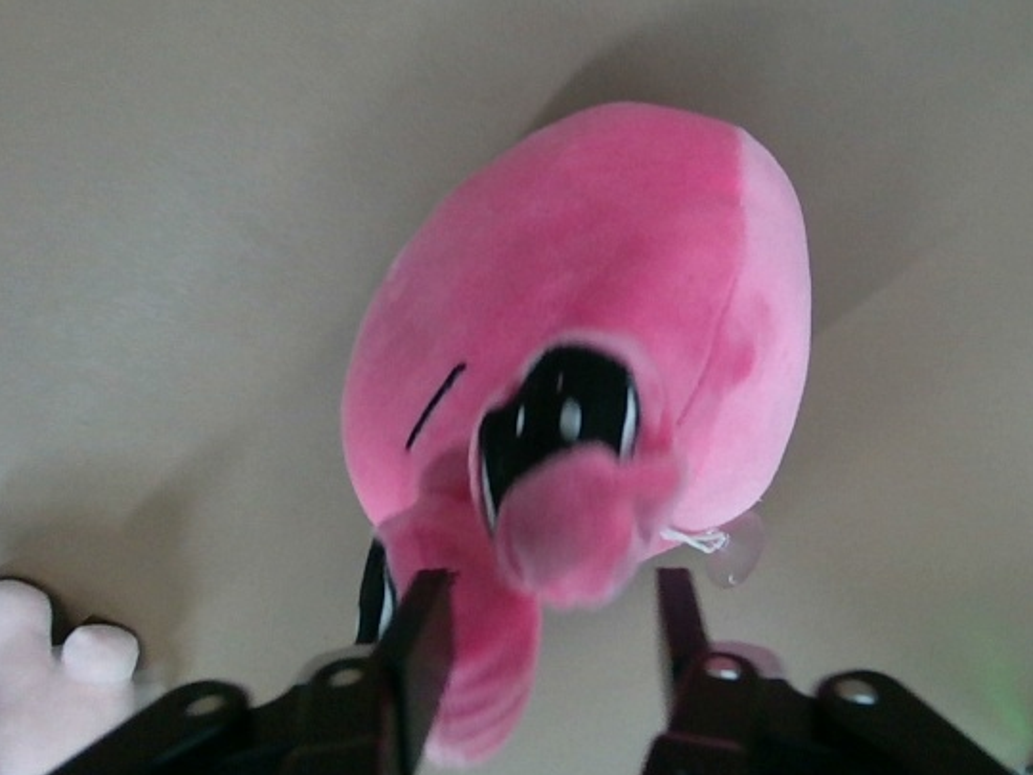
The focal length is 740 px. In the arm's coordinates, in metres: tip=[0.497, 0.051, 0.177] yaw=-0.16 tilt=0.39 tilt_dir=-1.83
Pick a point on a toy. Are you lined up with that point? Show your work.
Toy: pixel (597, 393)
Going straight down, the gripper lands at: (587, 268)
Gap right in the picture: about 0.010 m
Gap up in the picture: about 0.047 m (measured in the arm's xy plane; from this camera angle, the point appears below the landing spot)
Picture right, in the arm's axes = (cos(yaw), sin(yaw)) = (cos(-0.16), sin(-0.16)) = (0.987, -0.159)
Picture up, in the arm's axes = (-sin(yaw), cos(yaw)) = (0.159, 0.987)
Move = gap right * picture right + gap up * picture up = 0.010 * (0.987, -0.159) + 0.047 * (0.159, 0.987) = (0.017, 0.045) m
Target = tip + move = (0.497, 0.051) + (0.017, 0.045) = (0.514, 0.096) m
Length of the move = sqrt(0.017^2 + 0.045^2) = 0.048 m
Lined up (within 0.02 m)? 0.048 >= 0.02, so no
